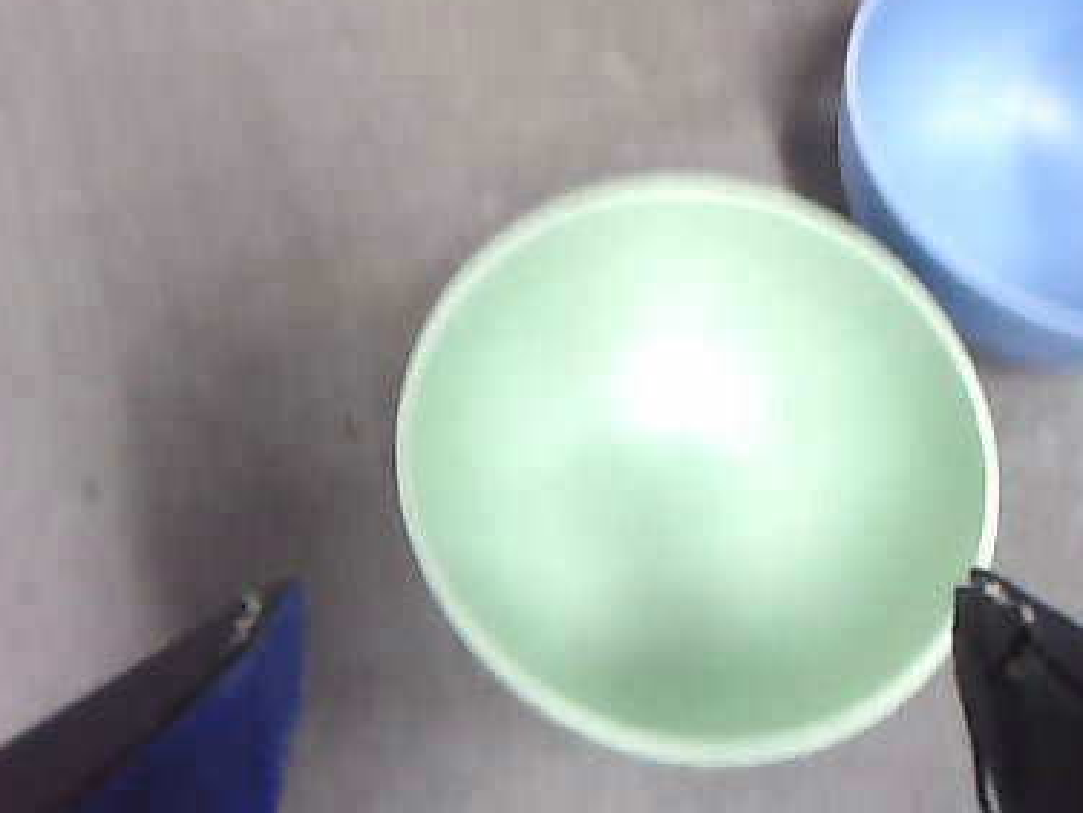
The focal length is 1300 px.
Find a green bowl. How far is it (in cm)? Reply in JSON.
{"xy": [698, 445], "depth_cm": 39.8}
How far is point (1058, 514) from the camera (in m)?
0.412
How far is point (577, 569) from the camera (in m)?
0.368
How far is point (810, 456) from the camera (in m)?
0.388
